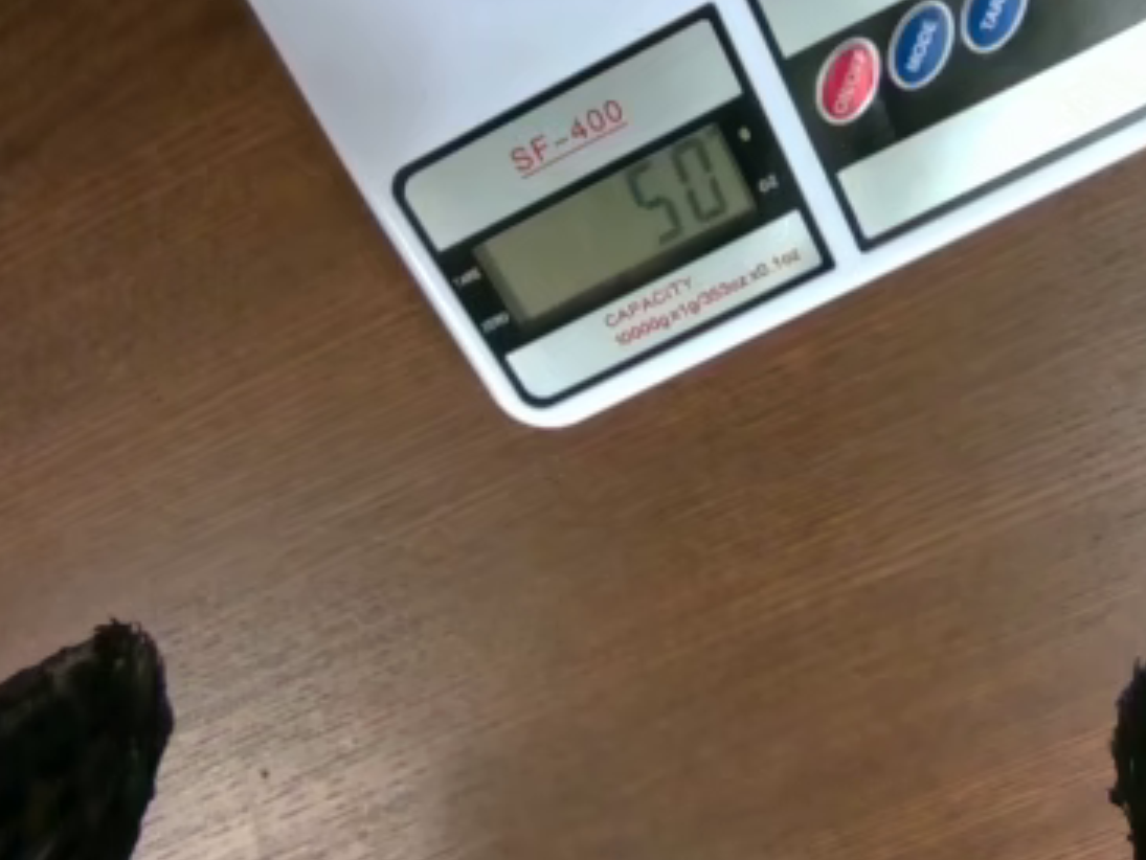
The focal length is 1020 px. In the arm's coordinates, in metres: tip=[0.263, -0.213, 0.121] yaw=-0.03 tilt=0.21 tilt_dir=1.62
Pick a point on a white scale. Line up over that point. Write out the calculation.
White scale: at (711, 45)
Where the gripper would land: (668, 369)
Offset right in the picture ≈ 0.007 m
Offset up in the picture ≈ 0.062 m
Picture right, in the arm's axes = (cos(yaw), sin(yaw)) = (cos(-0.03), sin(-0.03)) = (1.000, -0.030)
Picture up, in the arm's axes = (-sin(yaw), cos(yaw)) = (0.030, 1.000)
Move = offset right · picture right + offset up · picture up = 0.007 · (1.000, -0.030) + 0.062 · (0.030, 1.000) = (0.009, 0.062) m
New position = tip + move = (0.263, -0.213) + (0.009, 0.062) = (0.272, -0.151) m
Distance to move = √(0.009² + 0.062²) = 0.063 m
Lined up before moving (within 0.02 m)? 0.063 ≥ 0.02, so no
